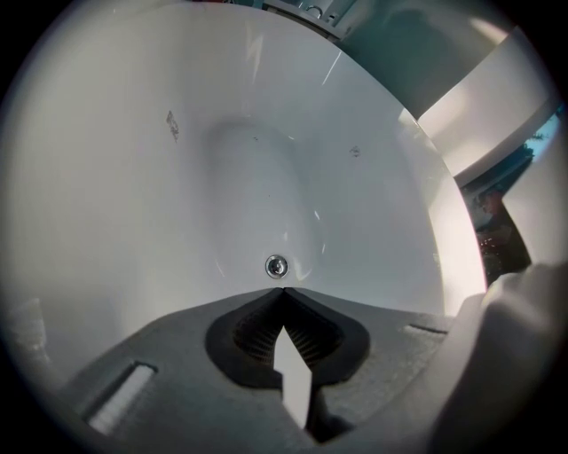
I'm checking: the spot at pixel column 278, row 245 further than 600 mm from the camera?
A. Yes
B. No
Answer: B.
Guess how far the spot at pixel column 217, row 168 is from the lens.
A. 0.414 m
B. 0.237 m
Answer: A.
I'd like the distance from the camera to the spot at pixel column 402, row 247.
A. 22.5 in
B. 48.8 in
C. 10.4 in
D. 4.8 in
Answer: C.
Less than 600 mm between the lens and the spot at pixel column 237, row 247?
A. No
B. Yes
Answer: B.
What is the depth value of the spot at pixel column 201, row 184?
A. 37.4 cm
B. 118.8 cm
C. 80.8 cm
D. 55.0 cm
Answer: A.
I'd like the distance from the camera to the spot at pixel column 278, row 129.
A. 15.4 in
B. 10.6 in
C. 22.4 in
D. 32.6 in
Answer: C.
